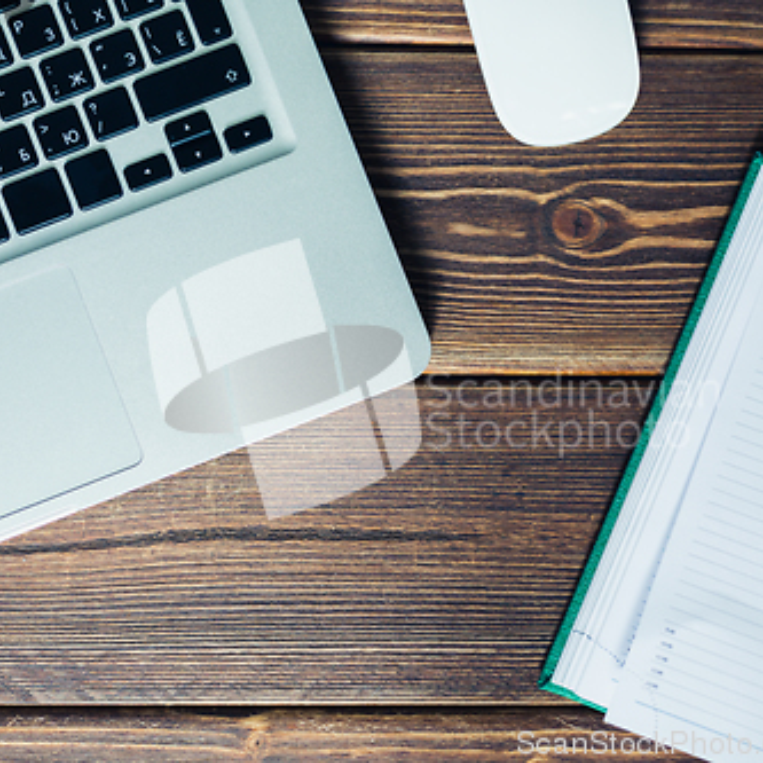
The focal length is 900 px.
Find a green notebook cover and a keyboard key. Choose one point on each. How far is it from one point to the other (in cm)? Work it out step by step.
Green notebook cover: pixel (644, 443), depth ≈ 34.7 cm
Keyboard key: pixel (191, 83), depth ≈ 29.6 cm
Gap in the image plane ≈ 20.3 cm
Depth gap = 34.7 − 29.6 = 5.1 cm
Distance = √(gap in the image plane² + depth gap²) = √(20.3² + 5.1²) = 20.9 cm
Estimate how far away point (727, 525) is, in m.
0.334
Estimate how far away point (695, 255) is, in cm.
35.0
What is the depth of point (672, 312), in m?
0.351
